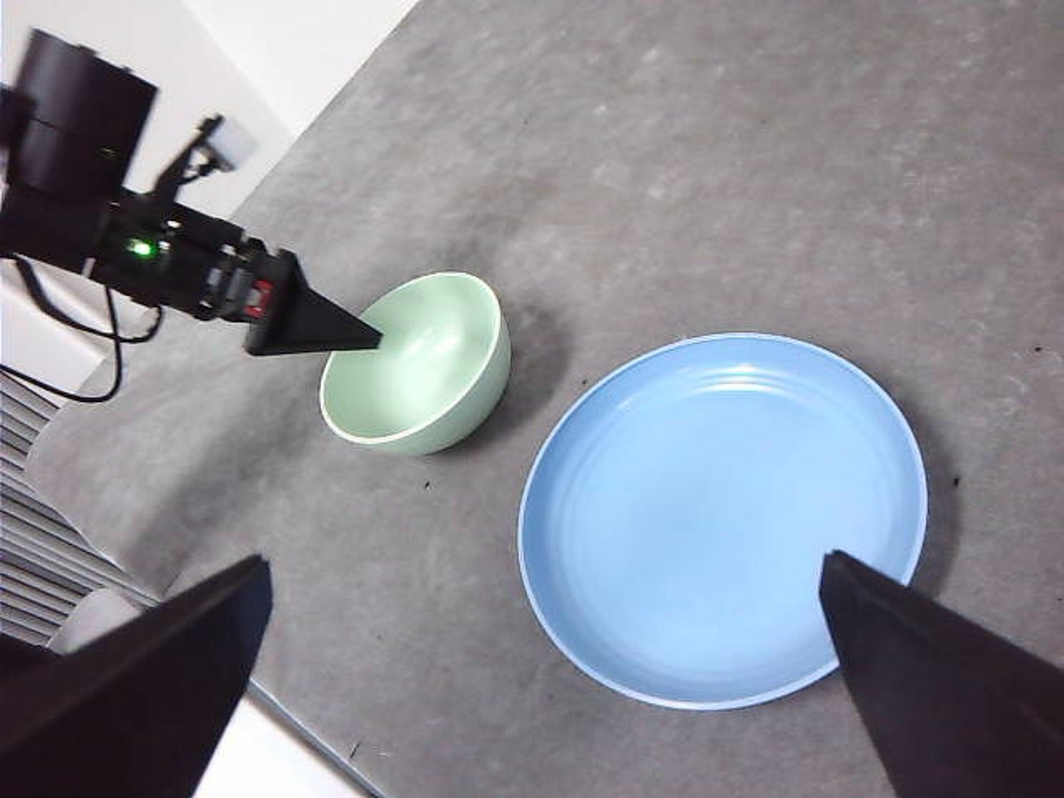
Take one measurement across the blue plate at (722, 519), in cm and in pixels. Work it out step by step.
Actual size ~ 19.6 cm
Edge pixels: (586, 674), (850, 364)
Apparent size = sqrt((850 - 586)**2 + (674 - 364)**2) = 407 px
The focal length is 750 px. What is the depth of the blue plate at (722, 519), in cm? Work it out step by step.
Distance = focal length * actual size / apparent size = 750 * 19.6 / 407 = 36.1 cm
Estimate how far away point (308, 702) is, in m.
0.429
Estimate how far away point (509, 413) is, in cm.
48.6
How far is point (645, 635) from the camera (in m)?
0.361
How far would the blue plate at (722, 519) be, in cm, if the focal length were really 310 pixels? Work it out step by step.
Distance = focal length * actual size / apparent size = 310 * 19.6 / 407 = 14.9 cm
